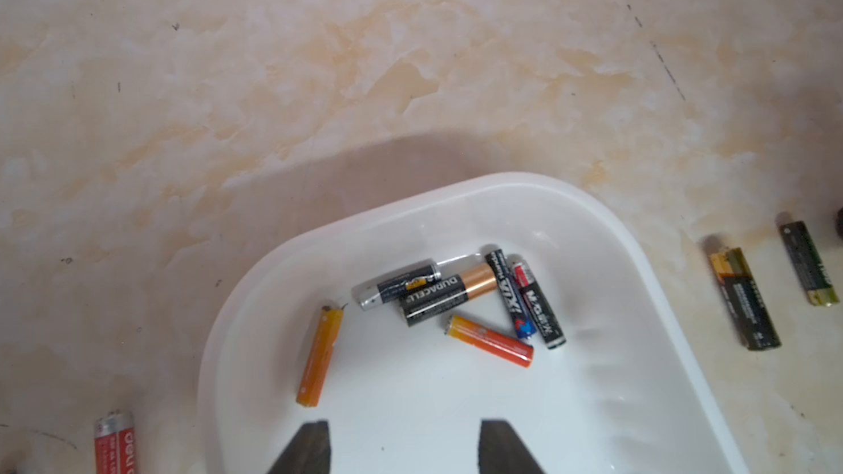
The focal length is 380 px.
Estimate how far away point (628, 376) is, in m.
0.162
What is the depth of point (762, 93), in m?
0.243
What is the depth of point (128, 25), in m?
0.233
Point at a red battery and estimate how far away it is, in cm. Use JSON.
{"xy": [117, 450], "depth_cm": 16.5}
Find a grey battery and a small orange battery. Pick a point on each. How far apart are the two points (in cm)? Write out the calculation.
Grey battery: pixel (421, 275), depth ≈ 19.1 cm
Small orange battery: pixel (462, 329), depth ≈ 18.5 cm
Gap in the image plane ≈ 3.1 cm
Depth gap = 19.1 − 18.5 = 0.6 cm
Total distance = √(gap in the image plane² + depth gap²) = √(3.1² + 0.6²) = 3.2 cm
